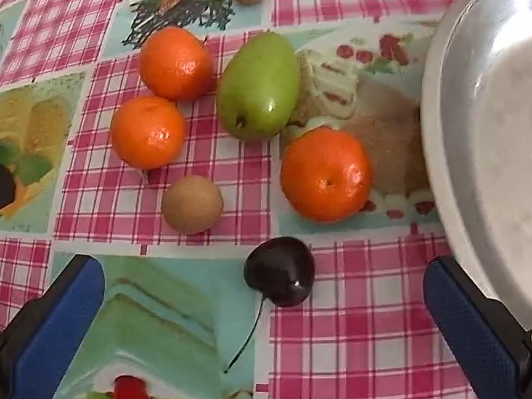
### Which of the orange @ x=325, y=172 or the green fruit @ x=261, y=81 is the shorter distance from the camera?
orange

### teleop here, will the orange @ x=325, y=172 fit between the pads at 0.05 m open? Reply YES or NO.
YES

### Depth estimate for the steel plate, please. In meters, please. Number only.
0.170

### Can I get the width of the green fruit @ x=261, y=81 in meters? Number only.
0.035

